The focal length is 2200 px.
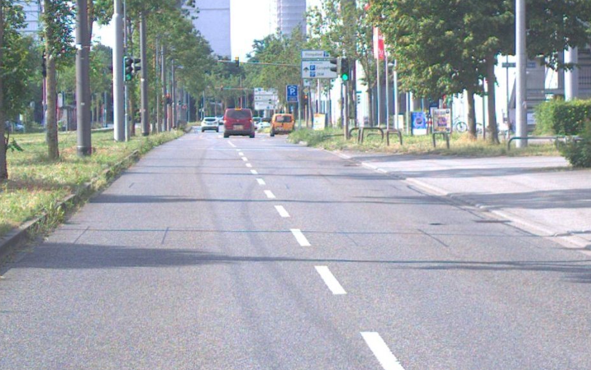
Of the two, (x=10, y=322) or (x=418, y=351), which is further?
(x=10, y=322)

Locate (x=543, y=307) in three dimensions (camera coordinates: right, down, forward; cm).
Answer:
(190, 93, 1689)

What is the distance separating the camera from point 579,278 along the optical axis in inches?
778

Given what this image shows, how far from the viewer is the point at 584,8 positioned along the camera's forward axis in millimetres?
64759

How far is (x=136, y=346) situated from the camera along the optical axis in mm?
13768

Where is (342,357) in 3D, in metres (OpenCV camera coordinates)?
(0.28, 1.03, 13.23)

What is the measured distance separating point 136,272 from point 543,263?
4.23 metres

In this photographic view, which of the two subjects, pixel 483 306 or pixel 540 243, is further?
pixel 540 243

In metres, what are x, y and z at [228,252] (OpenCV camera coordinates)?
(-0.68, 0.68, 22.39)

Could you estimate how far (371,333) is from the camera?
14.7 m

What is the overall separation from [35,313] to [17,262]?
180 inches

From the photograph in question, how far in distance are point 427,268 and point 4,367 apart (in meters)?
8.33

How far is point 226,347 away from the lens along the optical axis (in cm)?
1373

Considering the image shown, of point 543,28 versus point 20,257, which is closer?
point 20,257

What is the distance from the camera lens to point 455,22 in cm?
6417

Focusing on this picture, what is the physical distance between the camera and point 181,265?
2053 centimetres

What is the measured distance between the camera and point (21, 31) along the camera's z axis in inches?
1343

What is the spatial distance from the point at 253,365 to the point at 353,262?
8.42 m

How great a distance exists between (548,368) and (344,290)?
5154 millimetres

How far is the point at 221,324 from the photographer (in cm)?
1509

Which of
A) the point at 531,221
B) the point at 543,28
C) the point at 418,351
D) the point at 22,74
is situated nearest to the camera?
the point at 418,351

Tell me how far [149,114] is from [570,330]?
62307 mm

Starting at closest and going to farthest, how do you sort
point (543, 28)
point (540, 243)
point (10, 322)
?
1. point (10, 322)
2. point (540, 243)
3. point (543, 28)
